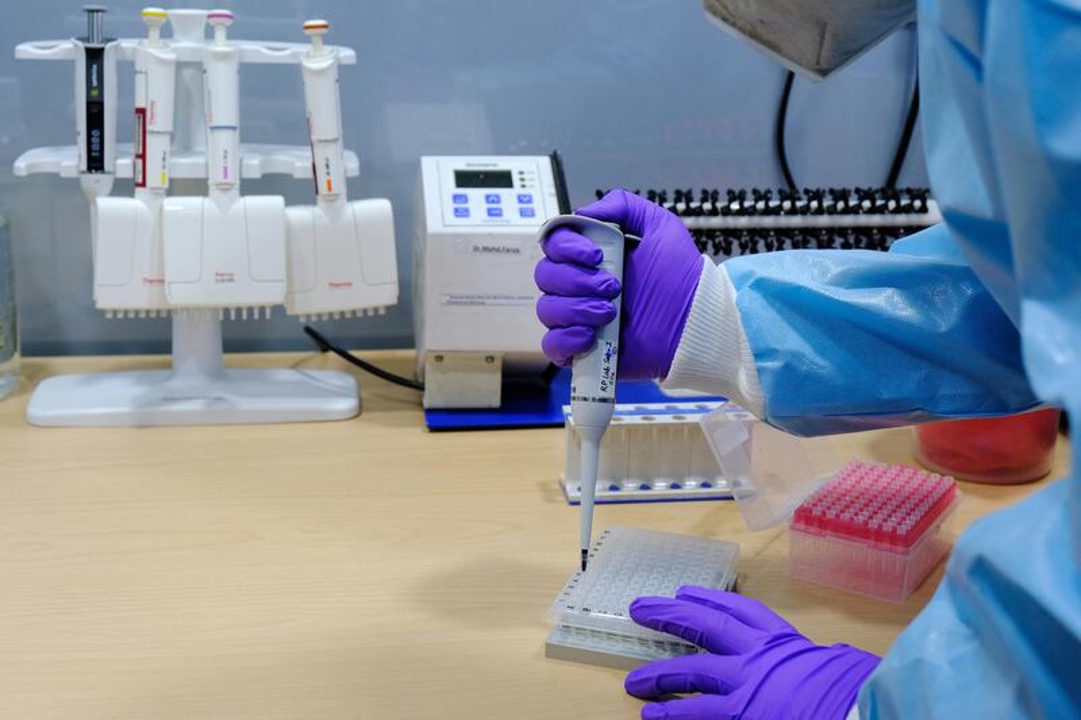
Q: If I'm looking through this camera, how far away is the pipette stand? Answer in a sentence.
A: Measured from the camera, the pipette stand is 1.68 m away.
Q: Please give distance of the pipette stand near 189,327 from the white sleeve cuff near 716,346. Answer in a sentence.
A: Taking depth into account, the pipette stand near 189,327 and the white sleeve cuff near 716,346 are 0.57 m apart.
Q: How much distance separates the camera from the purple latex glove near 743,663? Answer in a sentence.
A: From the lens, the purple latex glove near 743,663 is about 1.21 m away.
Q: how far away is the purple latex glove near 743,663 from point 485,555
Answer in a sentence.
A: A string stretched from point 485,555 to the purple latex glove near 743,663 would measure 0.26 m.
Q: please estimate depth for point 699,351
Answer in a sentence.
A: The range from the camera to point 699,351 is 1.32 m.
